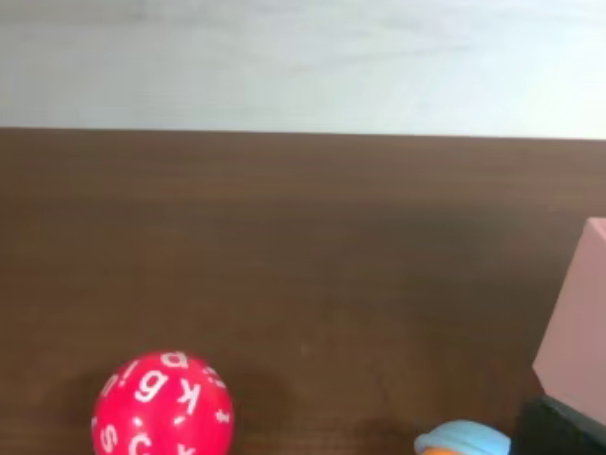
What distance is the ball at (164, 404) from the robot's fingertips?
About 15.4 centimetres.

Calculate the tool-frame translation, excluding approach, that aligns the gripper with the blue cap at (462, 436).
9.0 centimetres to the right, then 11.0 centimetres down.

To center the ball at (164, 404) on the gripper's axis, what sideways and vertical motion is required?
3.4 centimetres to the left, then 10.0 centimetres down.

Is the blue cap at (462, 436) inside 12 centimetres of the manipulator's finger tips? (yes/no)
No.

